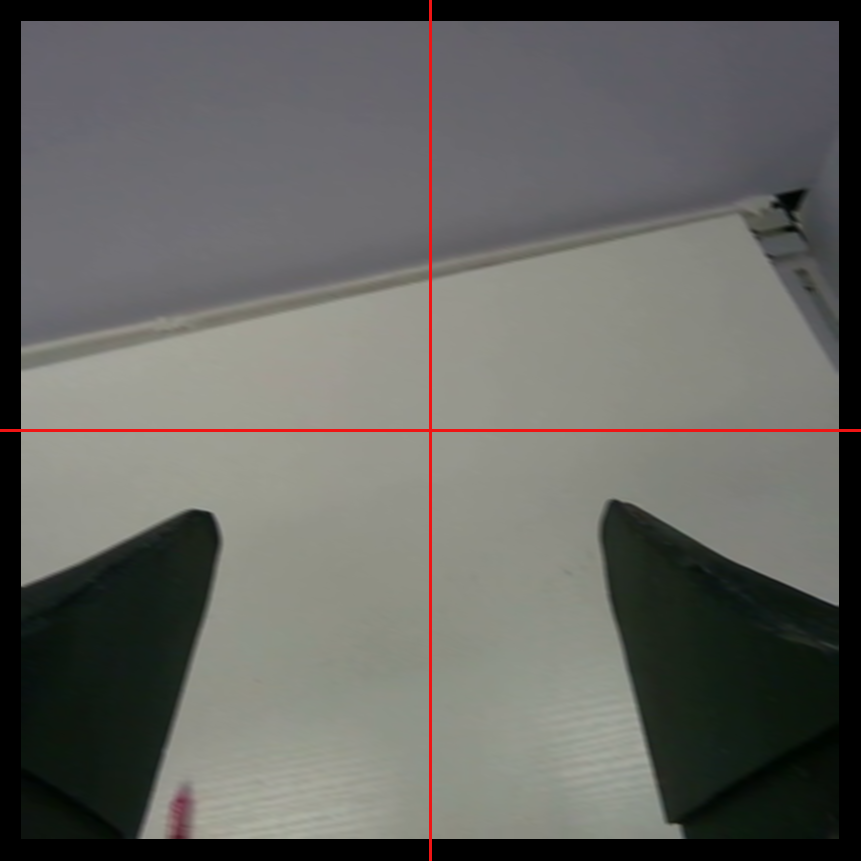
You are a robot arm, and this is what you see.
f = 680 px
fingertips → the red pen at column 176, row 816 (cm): 32.3
